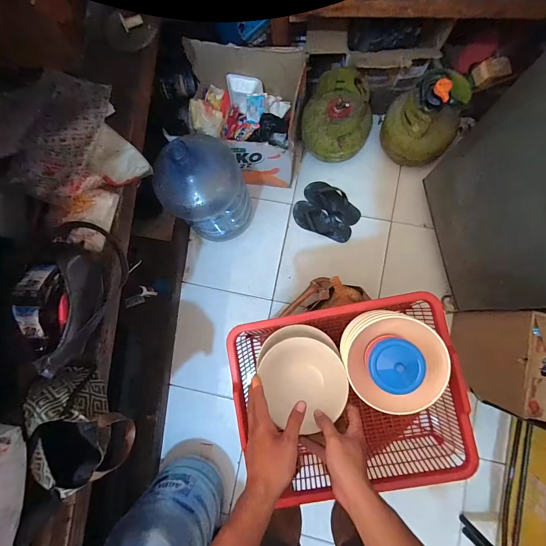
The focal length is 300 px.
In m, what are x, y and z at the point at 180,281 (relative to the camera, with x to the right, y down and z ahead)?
(-0.374, 0.033, 1.208)

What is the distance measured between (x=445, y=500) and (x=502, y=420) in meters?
0.354

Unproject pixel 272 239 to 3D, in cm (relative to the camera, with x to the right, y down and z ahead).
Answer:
(-0.1, -13.7, 122.5)

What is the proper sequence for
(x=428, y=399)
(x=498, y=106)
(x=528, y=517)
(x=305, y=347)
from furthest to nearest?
(x=528, y=517)
(x=498, y=106)
(x=305, y=347)
(x=428, y=399)

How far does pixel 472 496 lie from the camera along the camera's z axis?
1052 millimetres

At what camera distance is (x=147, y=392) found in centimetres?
110.6

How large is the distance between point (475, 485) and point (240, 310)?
1.047 meters

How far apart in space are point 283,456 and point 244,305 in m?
0.836

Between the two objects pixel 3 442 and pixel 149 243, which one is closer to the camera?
pixel 3 442

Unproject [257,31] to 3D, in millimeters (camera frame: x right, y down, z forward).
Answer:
(-55, -875, 1087)

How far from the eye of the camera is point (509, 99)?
2.178 feet

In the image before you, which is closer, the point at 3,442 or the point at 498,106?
the point at 3,442

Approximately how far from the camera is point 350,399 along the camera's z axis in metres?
0.511

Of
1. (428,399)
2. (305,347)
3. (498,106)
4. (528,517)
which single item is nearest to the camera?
(428,399)

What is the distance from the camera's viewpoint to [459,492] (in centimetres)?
106.1

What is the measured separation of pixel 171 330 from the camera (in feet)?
3.850

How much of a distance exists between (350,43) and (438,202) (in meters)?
0.599

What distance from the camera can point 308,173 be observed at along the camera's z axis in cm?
120.2

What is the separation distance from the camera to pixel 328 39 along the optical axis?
3.258ft

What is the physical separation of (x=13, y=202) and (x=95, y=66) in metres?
0.405

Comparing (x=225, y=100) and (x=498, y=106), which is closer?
(x=498, y=106)

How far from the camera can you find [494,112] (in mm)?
711

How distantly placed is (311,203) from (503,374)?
2.743 feet
